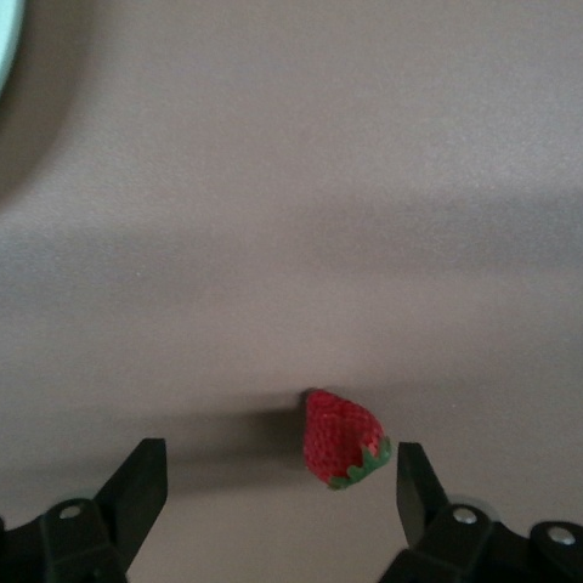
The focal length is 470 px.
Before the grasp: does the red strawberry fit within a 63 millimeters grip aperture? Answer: yes
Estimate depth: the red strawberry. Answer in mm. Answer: 164 millimeters
